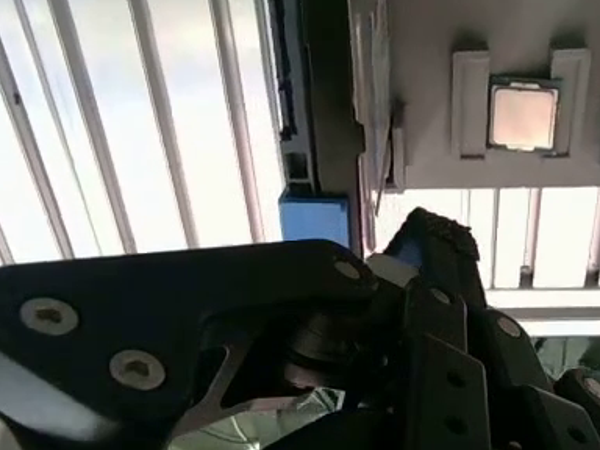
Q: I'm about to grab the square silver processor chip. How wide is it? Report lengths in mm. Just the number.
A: 31
